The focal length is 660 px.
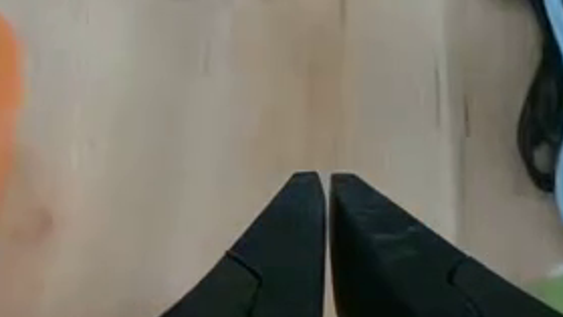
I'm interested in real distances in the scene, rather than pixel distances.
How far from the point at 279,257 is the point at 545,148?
209 mm

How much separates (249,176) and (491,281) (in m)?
0.161

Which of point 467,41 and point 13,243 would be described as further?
point 467,41

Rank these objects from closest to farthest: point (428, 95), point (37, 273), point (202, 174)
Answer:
point (37, 273) < point (202, 174) < point (428, 95)

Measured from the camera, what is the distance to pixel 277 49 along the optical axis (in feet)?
0.802

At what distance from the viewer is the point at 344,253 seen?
0.294 feet

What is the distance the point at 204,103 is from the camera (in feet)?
0.754

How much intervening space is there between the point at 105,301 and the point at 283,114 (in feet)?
0.287

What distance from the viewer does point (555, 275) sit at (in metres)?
0.240

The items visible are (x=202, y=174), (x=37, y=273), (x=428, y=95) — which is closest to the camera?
(x=37, y=273)

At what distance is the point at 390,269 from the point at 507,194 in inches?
7.70

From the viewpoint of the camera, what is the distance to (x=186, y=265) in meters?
0.213

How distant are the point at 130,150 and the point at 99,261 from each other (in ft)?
0.122

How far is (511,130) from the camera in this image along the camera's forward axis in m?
0.263

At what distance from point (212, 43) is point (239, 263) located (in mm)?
173

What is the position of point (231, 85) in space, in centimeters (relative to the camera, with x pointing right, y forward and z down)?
(-1.8, 23.5, -2.7)

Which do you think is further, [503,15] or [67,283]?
[503,15]

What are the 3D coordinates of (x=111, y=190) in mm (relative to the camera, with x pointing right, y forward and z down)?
(-55, 213, 10)

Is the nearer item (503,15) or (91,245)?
(91,245)

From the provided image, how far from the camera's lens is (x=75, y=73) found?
22.0cm

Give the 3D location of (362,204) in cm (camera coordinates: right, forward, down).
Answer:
(1.1, 9.2, 0.6)

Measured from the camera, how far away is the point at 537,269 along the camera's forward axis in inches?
9.78

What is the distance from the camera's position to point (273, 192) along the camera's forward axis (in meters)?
0.228
